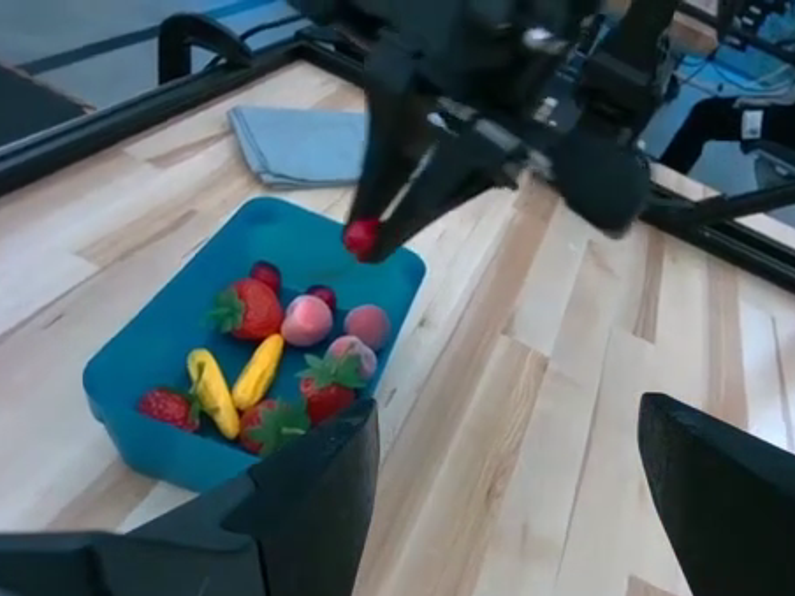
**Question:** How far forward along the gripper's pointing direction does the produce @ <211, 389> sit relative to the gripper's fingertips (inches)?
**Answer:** That'd be 7.7 inches.

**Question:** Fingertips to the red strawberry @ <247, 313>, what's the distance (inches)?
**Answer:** About 11.2 inches.

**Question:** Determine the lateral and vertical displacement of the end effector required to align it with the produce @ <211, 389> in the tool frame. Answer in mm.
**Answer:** The in-plane displacement from the gripper axis to the produce @ <211, 389> amounts to 150 millimetres left and 92 millimetres down.

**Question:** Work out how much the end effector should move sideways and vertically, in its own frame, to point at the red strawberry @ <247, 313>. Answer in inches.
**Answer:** The gripper should go 5.5 inches left and 2.4 inches down.

